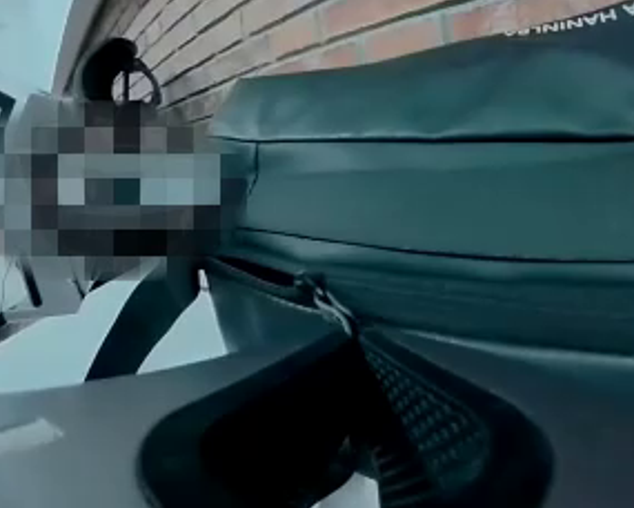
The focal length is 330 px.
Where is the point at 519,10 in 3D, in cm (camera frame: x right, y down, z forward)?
(19.3, -22.7, 22.7)

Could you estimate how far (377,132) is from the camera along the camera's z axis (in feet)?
0.42

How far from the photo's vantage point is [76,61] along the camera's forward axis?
1.39 meters

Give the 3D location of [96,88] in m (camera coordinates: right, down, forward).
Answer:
(-0.473, -0.315, 0.591)

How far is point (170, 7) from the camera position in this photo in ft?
2.08

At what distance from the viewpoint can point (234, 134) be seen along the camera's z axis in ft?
0.63

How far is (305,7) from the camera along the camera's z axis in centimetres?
39.5

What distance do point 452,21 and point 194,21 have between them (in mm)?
573

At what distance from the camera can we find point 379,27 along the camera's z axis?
13.40 inches

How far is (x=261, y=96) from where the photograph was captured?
0.602 feet

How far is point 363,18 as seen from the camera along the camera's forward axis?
34.7 centimetres

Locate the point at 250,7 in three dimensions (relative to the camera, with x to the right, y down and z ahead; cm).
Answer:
(-12.7, -40.3, 46.6)

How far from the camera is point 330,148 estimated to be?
0.14m
